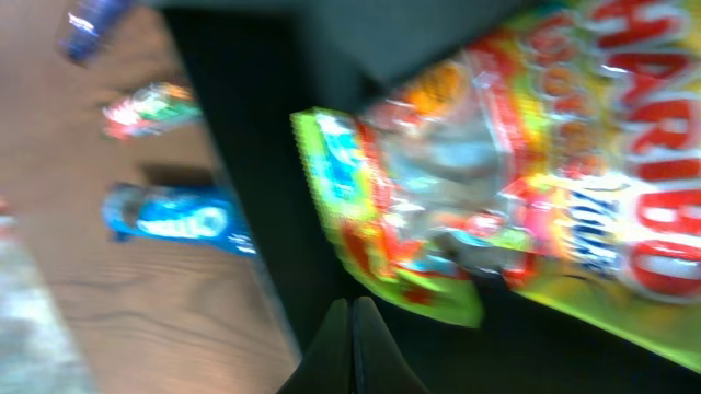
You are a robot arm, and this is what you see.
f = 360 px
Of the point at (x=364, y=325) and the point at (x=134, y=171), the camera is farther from the point at (x=134, y=171).
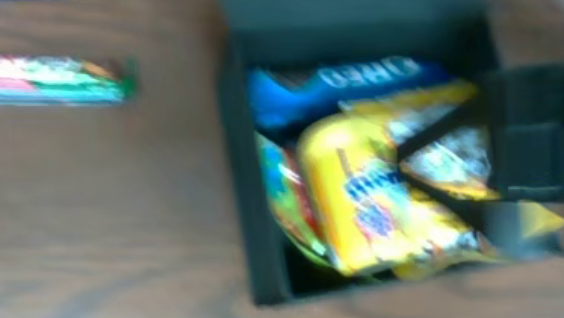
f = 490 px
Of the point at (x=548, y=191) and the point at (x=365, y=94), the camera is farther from the point at (x=365, y=94).
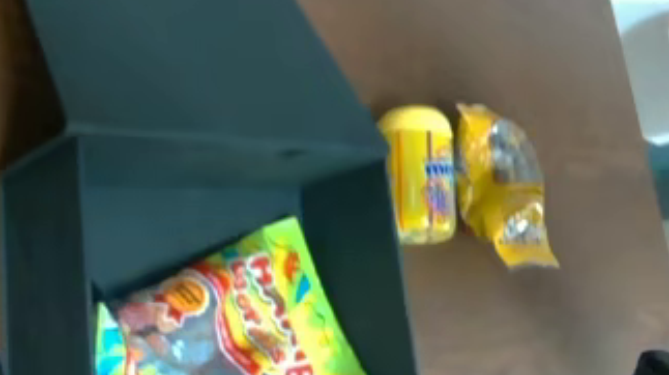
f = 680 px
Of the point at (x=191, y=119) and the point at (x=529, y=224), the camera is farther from the point at (x=529, y=224).
